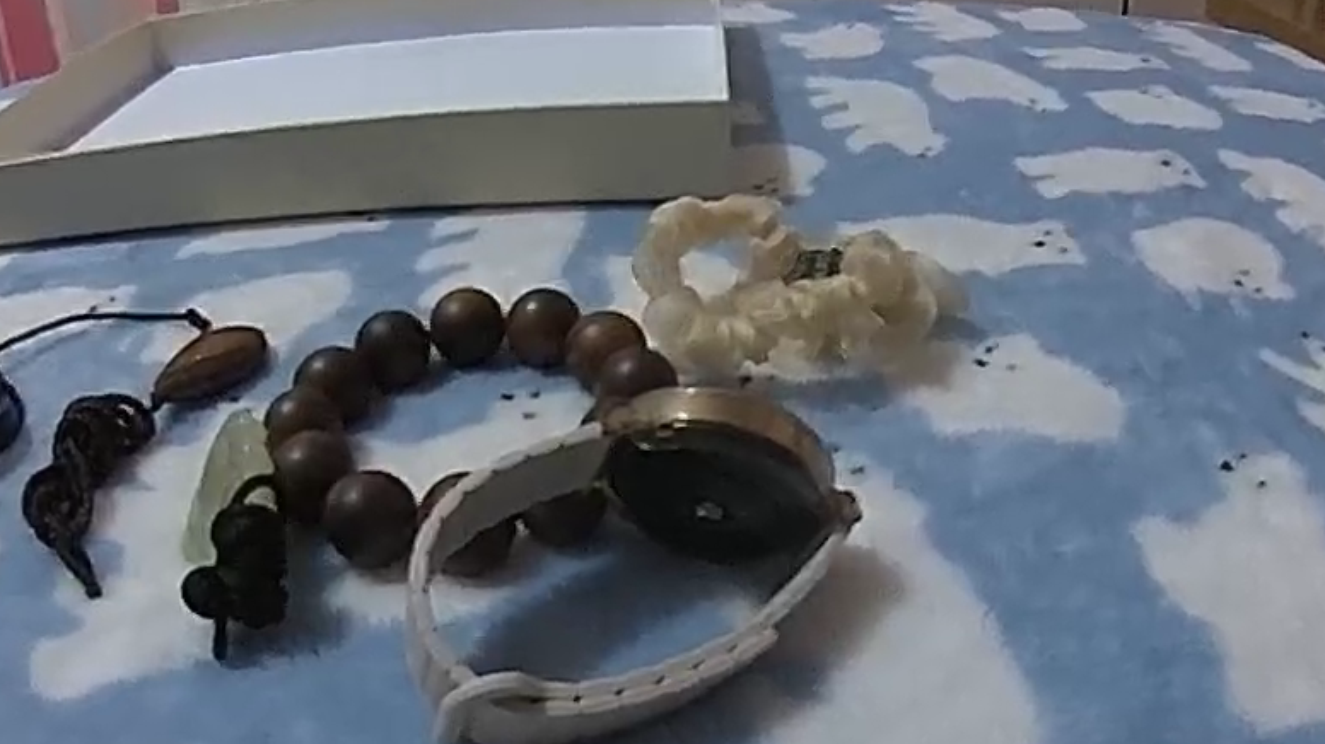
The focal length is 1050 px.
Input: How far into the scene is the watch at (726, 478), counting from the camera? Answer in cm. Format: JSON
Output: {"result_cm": 18.0}
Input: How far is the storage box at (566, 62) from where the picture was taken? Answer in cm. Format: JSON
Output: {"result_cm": 47.3}
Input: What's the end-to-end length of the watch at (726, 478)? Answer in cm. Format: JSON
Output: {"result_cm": 7.9}
